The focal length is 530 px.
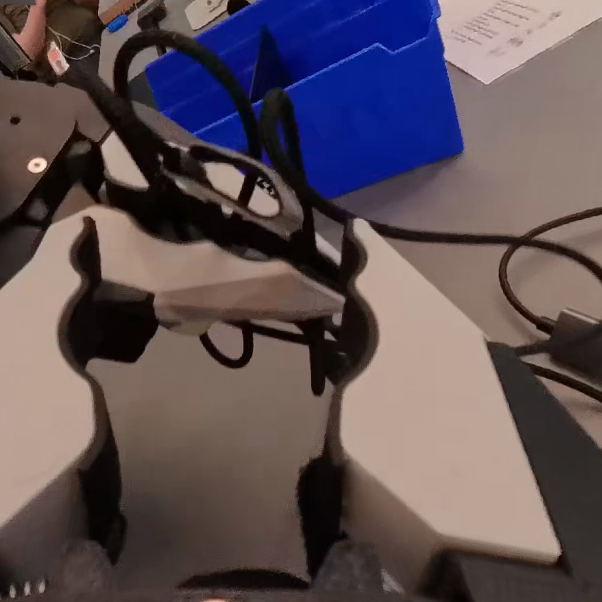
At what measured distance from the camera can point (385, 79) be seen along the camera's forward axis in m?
0.326

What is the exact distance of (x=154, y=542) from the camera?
0.944ft

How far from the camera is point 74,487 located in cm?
6.6

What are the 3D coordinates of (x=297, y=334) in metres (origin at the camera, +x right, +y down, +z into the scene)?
(-0.004, 0.019, 0.309)

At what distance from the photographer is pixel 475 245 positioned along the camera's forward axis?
0.322 m

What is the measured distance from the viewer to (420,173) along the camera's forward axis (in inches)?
15.15

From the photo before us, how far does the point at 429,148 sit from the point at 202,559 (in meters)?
0.291

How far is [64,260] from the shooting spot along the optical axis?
0.104m

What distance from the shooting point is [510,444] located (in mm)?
79

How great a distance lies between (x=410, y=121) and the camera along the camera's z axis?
1.160ft

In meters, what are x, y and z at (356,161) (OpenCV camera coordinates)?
(0.037, -0.100, 0.380)

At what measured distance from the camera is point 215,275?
6.33 inches

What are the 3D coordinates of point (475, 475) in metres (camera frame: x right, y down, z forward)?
(0.022, 0.022, 0.074)
